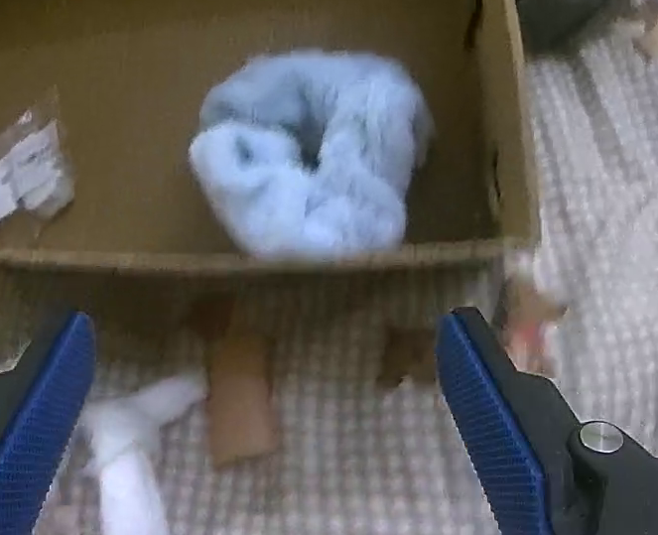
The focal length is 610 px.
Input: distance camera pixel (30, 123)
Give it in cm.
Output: It's about 27.5 centimeters away.
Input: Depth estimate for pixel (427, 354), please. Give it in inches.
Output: Approximately 8.7 inches.
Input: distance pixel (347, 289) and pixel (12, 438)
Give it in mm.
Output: Estimated: 174 millimeters.
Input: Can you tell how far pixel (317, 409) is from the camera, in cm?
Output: I'd estimate 21.4 centimeters.
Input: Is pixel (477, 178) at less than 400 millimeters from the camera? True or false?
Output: True.
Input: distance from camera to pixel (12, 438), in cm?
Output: I'd estimate 7.6 centimeters.
